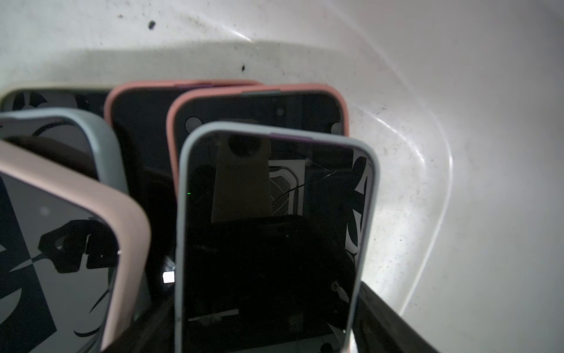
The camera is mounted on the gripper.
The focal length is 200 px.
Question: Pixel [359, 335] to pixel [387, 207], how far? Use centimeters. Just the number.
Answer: 8.4

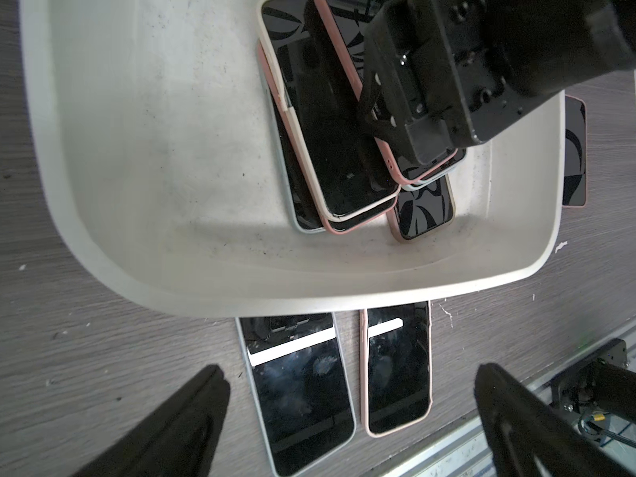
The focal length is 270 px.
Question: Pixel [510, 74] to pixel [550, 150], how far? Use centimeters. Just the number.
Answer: 18.0

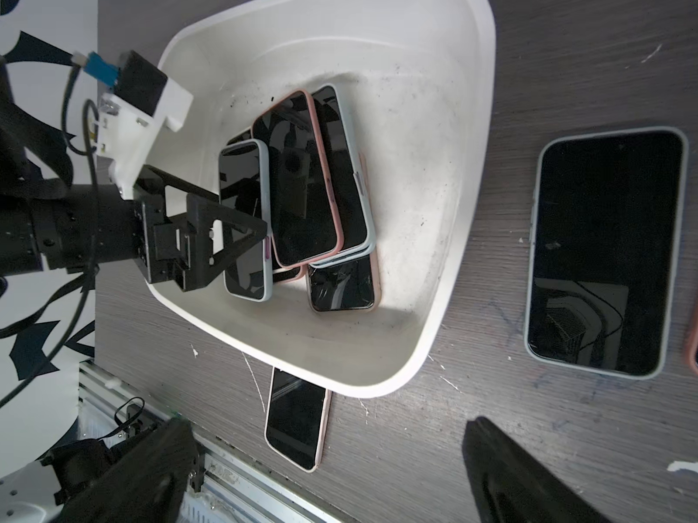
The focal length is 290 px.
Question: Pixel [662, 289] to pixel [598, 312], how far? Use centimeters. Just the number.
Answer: 3.4

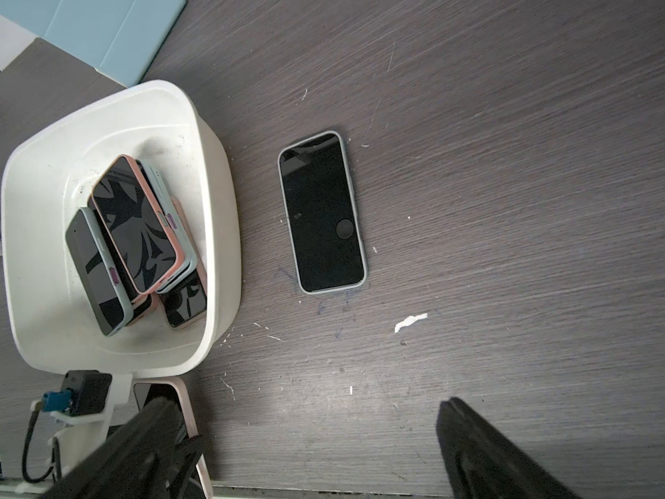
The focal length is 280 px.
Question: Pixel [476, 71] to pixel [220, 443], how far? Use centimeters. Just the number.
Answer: 47.0

